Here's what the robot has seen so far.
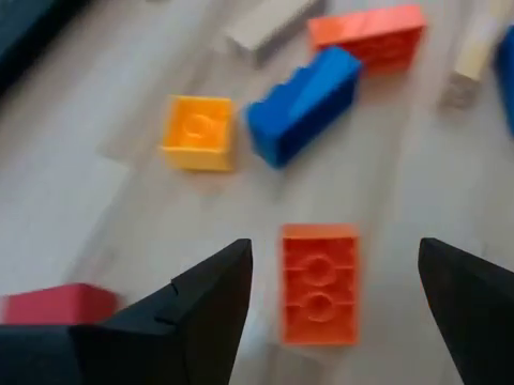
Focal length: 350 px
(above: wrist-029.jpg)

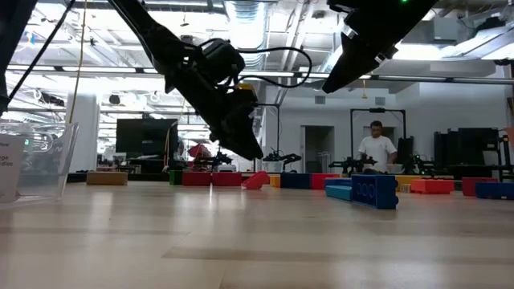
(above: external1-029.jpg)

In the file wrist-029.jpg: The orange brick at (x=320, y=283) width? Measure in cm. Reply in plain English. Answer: The orange brick at (x=320, y=283): about 3.0 centimetres.
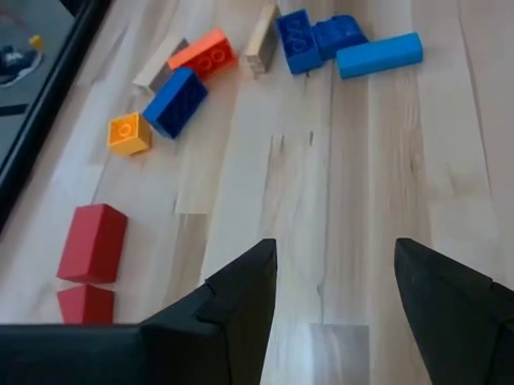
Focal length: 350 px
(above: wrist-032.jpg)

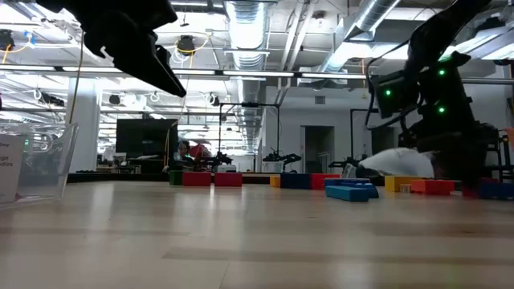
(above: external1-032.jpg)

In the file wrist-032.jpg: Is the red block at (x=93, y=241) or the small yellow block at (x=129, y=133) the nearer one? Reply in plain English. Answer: That's the red block.
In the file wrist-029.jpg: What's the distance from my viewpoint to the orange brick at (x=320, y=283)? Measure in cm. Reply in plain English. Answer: It's 13.9 centimetres away.
